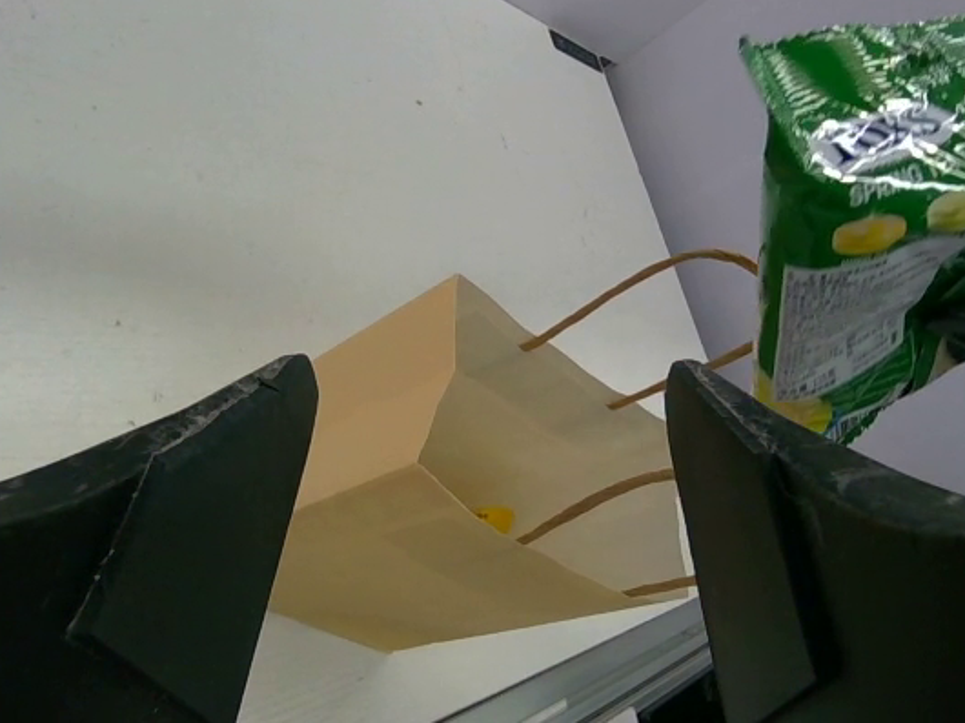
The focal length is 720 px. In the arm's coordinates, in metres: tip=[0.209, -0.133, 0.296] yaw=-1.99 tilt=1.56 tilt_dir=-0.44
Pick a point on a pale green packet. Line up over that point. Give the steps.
Pale green packet: at (936, 166)
Where the gripper would land: (35, 610)
Gap right in the image ≈ 0.070 m
Gap up in the image ≈ 0.054 m
Image right, in the arm's axes = (cos(yaw), sin(yaw)) = (cos(-1.99), sin(-1.99)) = (-0.407, -0.913)
Image up, in the arm's axes = (-sin(yaw), cos(yaw)) = (0.913, -0.407)
Move = gap right × image right + gap up × image up = 0.070 × (-0.407, -0.913) + 0.054 × (0.913, -0.407) = (0.021, -0.086) m
Goal = tip + move = (0.209, -0.133) + (0.021, -0.086) = (0.230, -0.219) m
Distance to move = √(0.021² + (-0.086)²) = 0.089 m
Lined up before the move (within 0.02 m)? 0.089 ≥ 0.02, so no
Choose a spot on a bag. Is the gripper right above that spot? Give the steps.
Bag: at (512, 430)
Where the gripper would land: (35, 610)
Gap right in the image ≈ 0.130 m
Gap up in the image ≈ 0.077 m
Image right, in the arm's axes = (cos(yaw), sin(yaw)) = (cos(-1.99), sin(-1.99)) = (-0.407, -0.913)
Image up, in the arm's axes = (-sin(yaw), cos(yaw)) = (0.913, -0.407)
Move = gap right × image right + gap up × image up = 0.130 × (-0.407, -0.913) + 0.077 × (0.913, -0.407) = (0.017, -0.150) m
Goal = tip + move = (0.209, -0.133) + (0.017, -0.150) = (0.226, -0.283) m
Distance to move = √(0.017² + (-0.150)²) = 0.151 m
Lined up (within 0.02 m)? 0.151 ≥ 0.02, so no
